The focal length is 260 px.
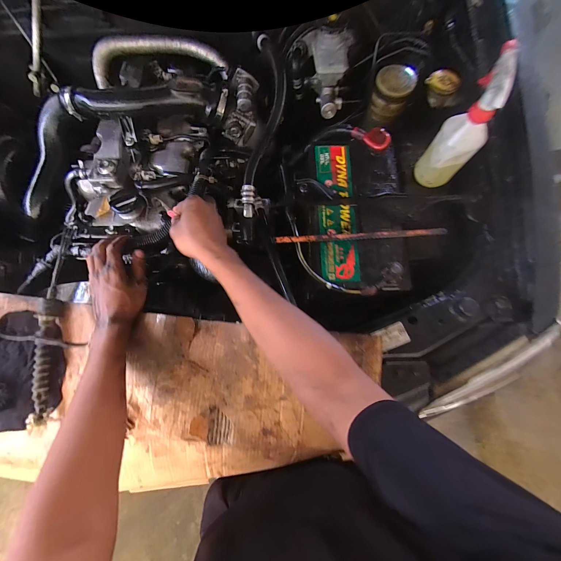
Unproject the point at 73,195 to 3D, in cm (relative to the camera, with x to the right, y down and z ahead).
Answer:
(-47.5, -19.5, 60.3)

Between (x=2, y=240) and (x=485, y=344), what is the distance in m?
1.032

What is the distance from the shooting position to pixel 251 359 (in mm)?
449

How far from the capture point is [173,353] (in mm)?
442

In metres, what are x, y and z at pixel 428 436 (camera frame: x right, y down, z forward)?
(0.146, 0.153, 0.257)

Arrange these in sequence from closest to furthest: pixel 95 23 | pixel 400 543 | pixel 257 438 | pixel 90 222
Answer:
pixel 400 543 → pixel 257 438 → pixel 90 222 → pixel 95 23

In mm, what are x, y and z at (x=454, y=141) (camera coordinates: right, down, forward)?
(289, -230, 435)

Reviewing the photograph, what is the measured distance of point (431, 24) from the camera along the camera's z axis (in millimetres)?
571

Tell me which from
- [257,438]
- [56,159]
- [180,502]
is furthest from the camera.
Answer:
[180,502]

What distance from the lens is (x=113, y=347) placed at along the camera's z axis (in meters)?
0.393

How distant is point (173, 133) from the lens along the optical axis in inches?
24.73

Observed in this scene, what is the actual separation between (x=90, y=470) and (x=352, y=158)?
0.608m

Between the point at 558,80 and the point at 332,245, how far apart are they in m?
0.436

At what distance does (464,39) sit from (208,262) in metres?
0.680

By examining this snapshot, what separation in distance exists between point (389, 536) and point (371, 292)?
0.949 ft

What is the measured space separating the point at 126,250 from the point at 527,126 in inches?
29.87

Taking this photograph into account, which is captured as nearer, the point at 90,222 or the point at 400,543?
the point at 400,543

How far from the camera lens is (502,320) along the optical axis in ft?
1.423

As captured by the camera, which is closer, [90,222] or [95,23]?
[90,222]

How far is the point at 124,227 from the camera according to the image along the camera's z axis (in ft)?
1.747

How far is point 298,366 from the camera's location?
13.51 inches

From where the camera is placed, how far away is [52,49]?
0.732 m

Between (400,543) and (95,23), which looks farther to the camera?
(95,23)
